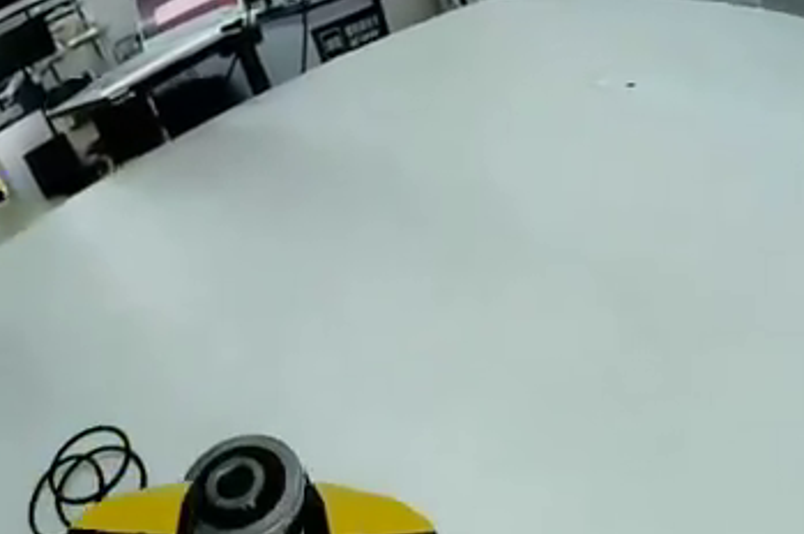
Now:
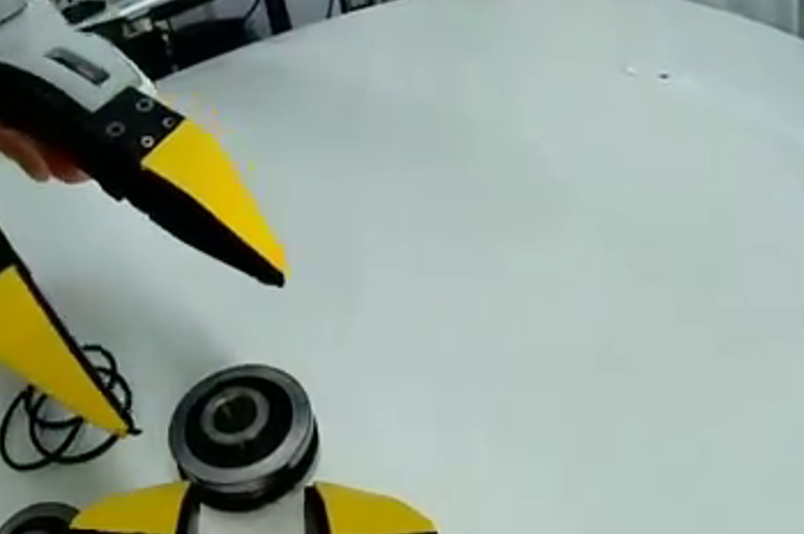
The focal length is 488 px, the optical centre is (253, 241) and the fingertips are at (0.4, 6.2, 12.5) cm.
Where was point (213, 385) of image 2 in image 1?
[216, 455]
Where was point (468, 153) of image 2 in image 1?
[442, 197]
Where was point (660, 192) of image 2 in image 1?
[632, 206]
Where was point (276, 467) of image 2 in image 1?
[273, 526]
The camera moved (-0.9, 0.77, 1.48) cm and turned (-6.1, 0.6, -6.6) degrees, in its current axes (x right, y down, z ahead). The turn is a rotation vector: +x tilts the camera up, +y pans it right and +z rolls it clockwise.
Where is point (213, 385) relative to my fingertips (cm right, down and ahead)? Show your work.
In image 1: (216, 455)
Lens distortion: too large to triangulate
Depth ≈ 14.4 cm
Right of the camera ≈ -1.2 cm
Down from the camera ≈ 4.4 cm
Offset = (right, down, depth) − fingertips = (-1.2, 4.4, 14.4) − (0.4, 6.2, 12.5) = (-1.6, -1.8, 1.9) cm
Would closing now pinch that exact spot? no
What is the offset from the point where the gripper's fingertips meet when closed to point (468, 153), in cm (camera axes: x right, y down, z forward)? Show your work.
In image 1: (442, 197)
Lens distortion: too large to triangulate
Depth ≈ 25.7 cm
Right of the camera ≈ 12.3 cm
Down from the camera ≈ -5.1 cm
Offset = (right, down, depth) − fingertips = (12.3, -5.1, 25.7) − (0.4, 6.2, 12.5) = (11.9, -11.3, 13.2) cm
Would closing now pinch that exact spot? no
